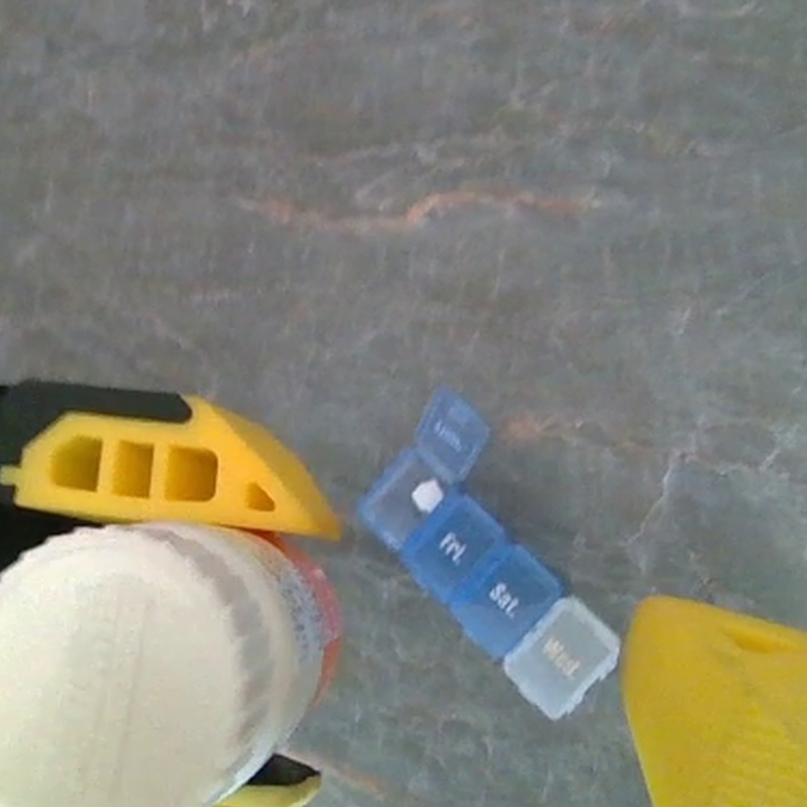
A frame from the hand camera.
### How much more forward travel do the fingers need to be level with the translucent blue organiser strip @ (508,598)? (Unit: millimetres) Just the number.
182

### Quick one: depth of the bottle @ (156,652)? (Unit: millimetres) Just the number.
108

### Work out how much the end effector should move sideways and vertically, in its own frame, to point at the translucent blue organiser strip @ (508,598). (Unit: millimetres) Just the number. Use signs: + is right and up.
[83, -172]

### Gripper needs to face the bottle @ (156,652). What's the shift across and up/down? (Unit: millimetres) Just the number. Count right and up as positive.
[-19, -13]

